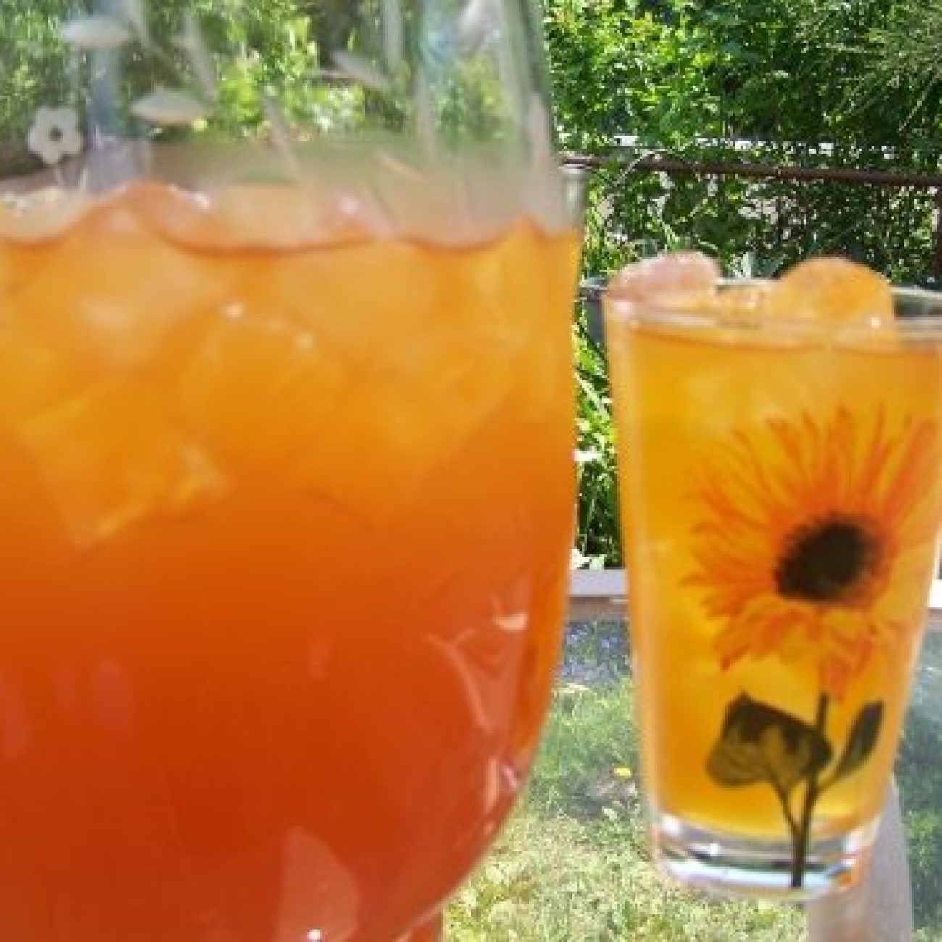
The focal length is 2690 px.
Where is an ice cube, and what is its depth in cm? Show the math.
Location: (404, 427)
Edges: (319, 495), (504, 349)
Size in the image = √((504 − 319)² + (495 − 349)²) = 236 px
Actual size ≈ 4.2 cm
Depth = focal length × actual size ÷ size in the image = 2690 × 4.2 ÷ 236 = 47.9 cm
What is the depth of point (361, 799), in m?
0.484
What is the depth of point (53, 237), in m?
0.469
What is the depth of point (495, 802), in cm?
51.7
